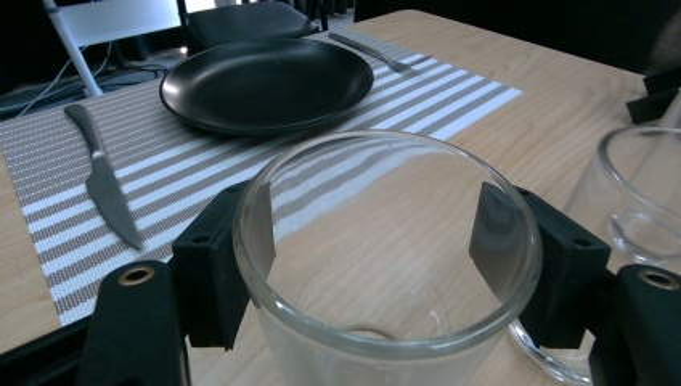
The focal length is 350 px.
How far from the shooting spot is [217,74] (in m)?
0.388

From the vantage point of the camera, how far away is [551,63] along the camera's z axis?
462mm

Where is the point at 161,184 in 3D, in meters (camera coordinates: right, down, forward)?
(-0.141, -0.007, 0.273)

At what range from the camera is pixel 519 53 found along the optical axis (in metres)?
0.481

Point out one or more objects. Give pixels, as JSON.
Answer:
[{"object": "glass", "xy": [386, 266]}]

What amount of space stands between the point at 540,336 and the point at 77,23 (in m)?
1.925

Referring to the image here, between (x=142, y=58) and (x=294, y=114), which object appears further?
(x=142, y=58)

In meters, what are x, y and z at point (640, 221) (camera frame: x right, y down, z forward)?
(0.094, 0.009, 0.109)

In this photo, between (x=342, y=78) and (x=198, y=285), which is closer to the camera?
(x=198, y=285)

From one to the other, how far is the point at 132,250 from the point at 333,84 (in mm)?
252

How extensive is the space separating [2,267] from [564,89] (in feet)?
1.757

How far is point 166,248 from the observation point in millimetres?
226

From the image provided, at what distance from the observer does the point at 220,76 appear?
1.269ft

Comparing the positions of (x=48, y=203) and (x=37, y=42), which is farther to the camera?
(x=37, y=42)

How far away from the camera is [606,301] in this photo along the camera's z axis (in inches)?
2.63

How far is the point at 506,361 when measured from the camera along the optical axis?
6.86 inches

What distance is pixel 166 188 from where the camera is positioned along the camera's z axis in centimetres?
26.8

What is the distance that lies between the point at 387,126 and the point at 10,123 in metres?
0.366
